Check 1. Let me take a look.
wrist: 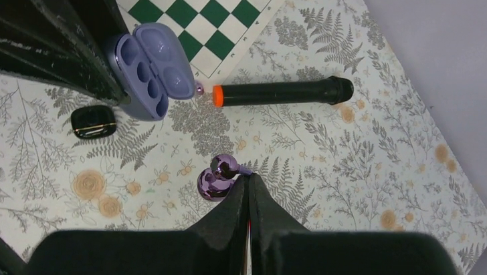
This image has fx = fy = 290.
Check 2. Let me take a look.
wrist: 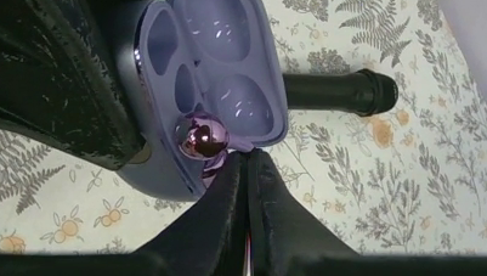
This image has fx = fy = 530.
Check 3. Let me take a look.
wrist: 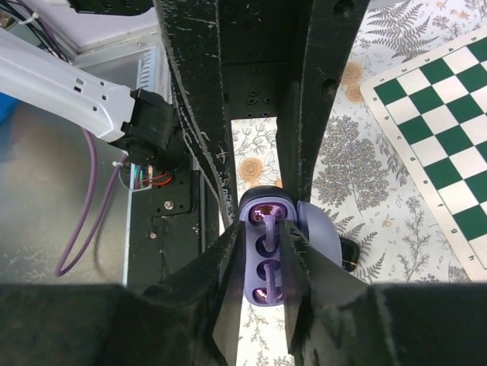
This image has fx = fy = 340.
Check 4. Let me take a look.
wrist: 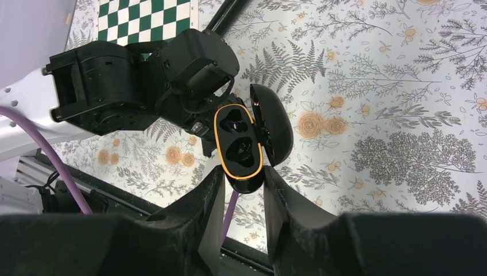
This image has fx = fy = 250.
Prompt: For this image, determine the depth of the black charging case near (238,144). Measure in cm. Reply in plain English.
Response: Roughly 14.0 cm.

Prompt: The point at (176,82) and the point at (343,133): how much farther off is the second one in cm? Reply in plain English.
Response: The point at (343,133) is farther by 15.1 cm.

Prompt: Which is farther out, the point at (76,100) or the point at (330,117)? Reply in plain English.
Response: The point at (330,117).

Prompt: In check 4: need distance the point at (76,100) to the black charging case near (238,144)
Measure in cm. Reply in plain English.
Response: ~18.2 cm

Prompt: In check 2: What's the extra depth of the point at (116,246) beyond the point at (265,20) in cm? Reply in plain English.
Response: Just about 30.2 cm.

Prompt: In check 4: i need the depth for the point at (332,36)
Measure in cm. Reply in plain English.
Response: That's 42.1 cm.

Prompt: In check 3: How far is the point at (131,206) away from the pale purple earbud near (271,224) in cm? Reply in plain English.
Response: Around 46.5 cm.

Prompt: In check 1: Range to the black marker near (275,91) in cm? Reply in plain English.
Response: Maybe 45.8 cm.

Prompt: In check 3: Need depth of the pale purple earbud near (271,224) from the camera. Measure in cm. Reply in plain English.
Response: The camera is 15.2 cm from the pale purple earbud near (271,224).

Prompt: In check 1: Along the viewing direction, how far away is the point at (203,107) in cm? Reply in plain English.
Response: The camera is 45.4 cm from the point at (203,107).

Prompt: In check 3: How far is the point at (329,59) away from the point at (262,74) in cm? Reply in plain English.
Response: It comes to 3.8 cm.

